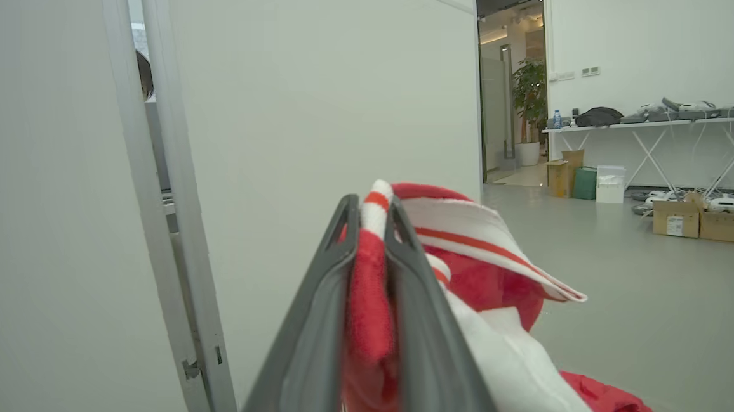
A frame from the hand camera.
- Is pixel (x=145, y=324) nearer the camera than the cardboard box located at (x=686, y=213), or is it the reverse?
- Pixel (x=145, y=324).
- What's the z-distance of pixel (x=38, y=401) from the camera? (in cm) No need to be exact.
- The camera is 38cm from pixel (x=38, y=401).
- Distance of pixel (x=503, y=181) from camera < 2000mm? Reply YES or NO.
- NO
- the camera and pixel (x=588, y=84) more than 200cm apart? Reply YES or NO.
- YES
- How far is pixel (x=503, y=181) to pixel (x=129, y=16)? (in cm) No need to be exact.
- Approximately 443cm.
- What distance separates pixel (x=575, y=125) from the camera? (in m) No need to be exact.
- Around 3.07m.
